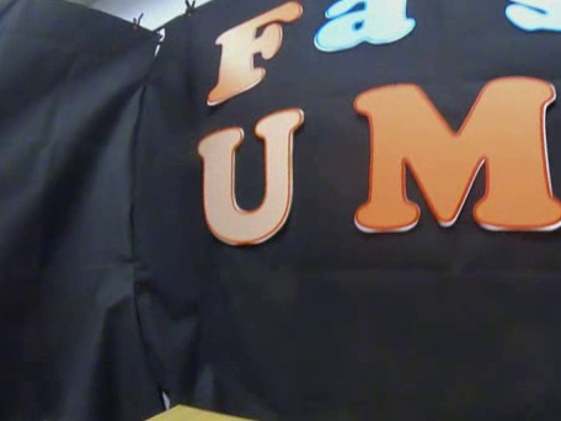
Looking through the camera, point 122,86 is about one hundred thirty centimetres away.
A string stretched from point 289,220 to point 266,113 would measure thirty-two centimetres.
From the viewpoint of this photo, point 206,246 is one hundred three centimetres away.
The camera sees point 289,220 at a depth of eighty-eight centimetres.
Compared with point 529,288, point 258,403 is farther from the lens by thirty-three centimetres.
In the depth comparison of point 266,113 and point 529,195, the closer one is point 529,195.
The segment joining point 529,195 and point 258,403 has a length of eighty-one centimetres.
